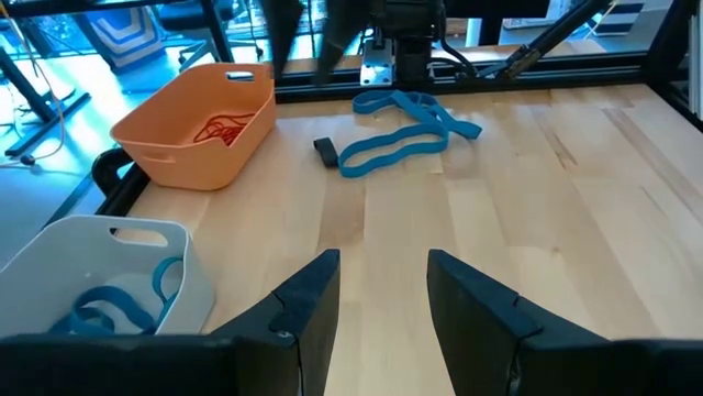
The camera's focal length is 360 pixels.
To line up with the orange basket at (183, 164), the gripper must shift left.
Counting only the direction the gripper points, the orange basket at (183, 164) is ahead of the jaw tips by 29.0 cm.
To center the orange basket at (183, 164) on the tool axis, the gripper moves 20.3 cm left and 4.1 cm down.
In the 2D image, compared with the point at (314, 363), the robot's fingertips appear higher.
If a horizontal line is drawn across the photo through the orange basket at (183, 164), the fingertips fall below it.
